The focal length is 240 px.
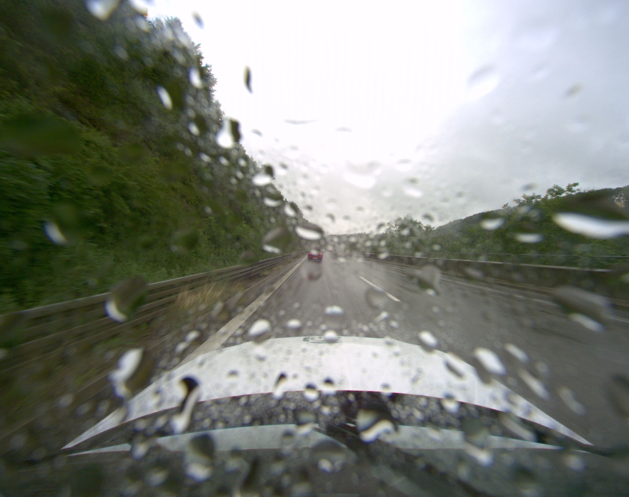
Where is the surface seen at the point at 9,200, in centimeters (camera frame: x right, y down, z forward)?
(-483, -72, 367)

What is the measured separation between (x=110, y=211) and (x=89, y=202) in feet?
5.57

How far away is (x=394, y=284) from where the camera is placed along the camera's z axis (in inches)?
385

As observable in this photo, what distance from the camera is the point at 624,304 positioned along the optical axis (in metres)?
5.55

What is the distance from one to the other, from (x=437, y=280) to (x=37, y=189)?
12778mm

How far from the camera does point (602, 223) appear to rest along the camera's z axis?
19256mm

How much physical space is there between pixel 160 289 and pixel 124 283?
0.67 meters

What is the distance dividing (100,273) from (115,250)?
4.87 ft

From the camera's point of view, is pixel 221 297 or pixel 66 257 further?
pixel 221 297

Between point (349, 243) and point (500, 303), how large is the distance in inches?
2752

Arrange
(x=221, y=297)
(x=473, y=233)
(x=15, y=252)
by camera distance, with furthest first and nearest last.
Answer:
1. (x=473, y=233)
2. (x=221, y=297)
3. (x=15, y=252)

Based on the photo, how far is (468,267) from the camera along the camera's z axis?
485 inches

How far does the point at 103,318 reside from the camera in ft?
11.3

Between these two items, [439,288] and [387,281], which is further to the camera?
[387,281]

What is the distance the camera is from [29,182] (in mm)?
3564

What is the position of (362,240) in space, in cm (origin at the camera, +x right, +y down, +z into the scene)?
(1332, -190, 7219)

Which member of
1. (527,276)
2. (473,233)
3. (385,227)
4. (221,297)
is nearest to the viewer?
(221,297)

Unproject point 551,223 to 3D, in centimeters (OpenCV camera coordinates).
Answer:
(1300, -128, 1315)

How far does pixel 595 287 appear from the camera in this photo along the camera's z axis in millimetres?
6642

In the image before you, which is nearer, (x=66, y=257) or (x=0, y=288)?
(x=0, y=288)

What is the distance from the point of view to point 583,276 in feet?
22.9

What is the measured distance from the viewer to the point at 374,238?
69917 millimetres

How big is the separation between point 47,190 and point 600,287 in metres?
12.8
